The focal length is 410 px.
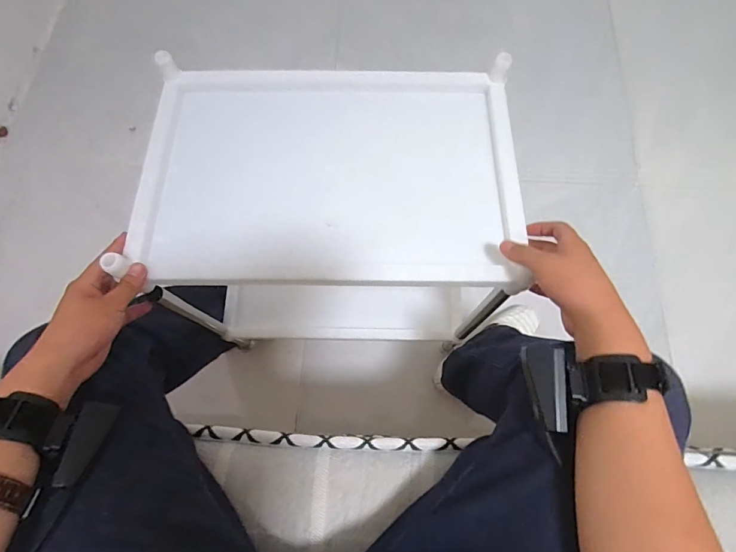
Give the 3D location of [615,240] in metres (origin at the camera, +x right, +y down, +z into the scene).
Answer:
(0.553, -0.078, 0.904)

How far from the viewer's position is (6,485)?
295 mm

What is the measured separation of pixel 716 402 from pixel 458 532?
0.87 meters

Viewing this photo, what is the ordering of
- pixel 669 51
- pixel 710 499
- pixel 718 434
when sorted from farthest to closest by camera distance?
pixel 669 51 → pixel 718 434 → pixel 710 499

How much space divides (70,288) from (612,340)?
478 millimetres

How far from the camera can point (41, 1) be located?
1.00 metres

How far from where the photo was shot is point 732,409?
854mm

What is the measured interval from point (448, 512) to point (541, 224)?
0.30 metres

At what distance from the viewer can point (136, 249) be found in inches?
17.11

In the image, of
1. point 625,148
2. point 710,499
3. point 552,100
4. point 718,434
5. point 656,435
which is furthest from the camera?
point 552,100

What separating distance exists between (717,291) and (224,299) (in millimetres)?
1050

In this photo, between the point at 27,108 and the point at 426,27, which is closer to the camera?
the point at 27,108

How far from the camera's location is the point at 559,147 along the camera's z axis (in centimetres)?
106.7

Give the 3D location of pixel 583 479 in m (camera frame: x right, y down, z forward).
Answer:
(0.161, 0.153, 0.303)

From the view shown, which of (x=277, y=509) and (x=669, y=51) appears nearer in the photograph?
(x=277, y=509)

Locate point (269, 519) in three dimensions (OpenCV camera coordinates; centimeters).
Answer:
(-10.4, 25.8, 42.9)

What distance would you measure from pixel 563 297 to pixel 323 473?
30.8cm

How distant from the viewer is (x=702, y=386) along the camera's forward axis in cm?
89.5

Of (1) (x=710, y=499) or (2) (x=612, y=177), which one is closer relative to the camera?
(1) (x=710, y=499)

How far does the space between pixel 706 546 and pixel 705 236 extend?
91.5cm

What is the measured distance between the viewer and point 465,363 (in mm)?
696

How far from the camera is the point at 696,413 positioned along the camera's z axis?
0.89 m

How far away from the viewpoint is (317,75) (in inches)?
22.97
